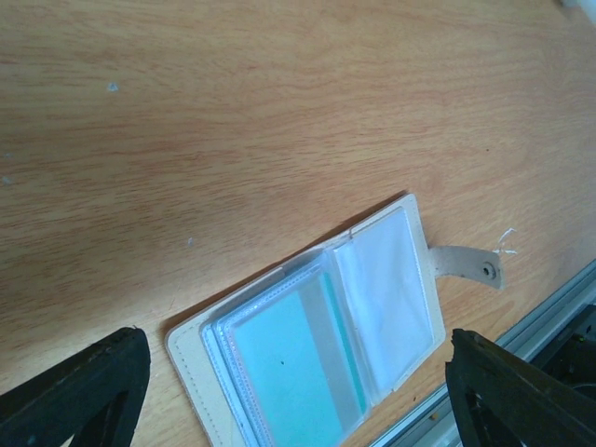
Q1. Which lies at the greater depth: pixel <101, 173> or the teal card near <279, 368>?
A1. the teal card near <279, 368>

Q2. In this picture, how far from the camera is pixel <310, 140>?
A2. 17.5 cm

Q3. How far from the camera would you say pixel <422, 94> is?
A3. 22.4 cm

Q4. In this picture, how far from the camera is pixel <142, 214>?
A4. 13.1 cm

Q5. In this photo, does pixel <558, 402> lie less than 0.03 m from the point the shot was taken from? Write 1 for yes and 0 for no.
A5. 0

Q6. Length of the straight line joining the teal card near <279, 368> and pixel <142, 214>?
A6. 8.7 cm

